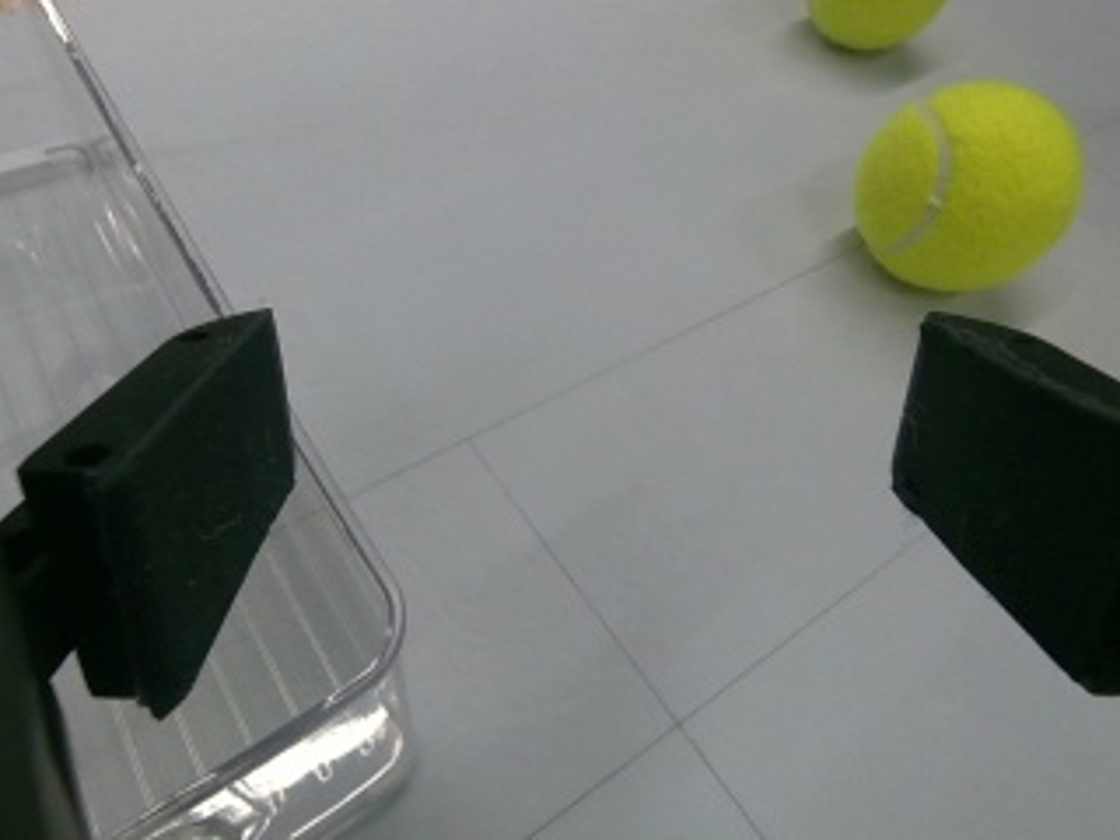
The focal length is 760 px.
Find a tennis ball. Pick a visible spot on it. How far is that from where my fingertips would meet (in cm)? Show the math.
Where the fingertips would meet: at (579, 387), depth ~ 10.8 cm
Tennis ball: at (971, 166), depth ~ 22.3 cm
Ahead = object depth - fingertip depth = 22.3 - 10.8 = 11.5 cm
Right of the fingertips ~ 12.1 cm
Down from the fingertips ~ -7.0 cm
Distance = sqrt(ahead**2 + right**2 + down**2) = sqrt(11.5**2 + 12.1**2 + (-7.0)**2) = 18.1 cm
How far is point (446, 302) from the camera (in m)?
0.24
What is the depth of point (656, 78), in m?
0.34
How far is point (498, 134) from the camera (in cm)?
30.2
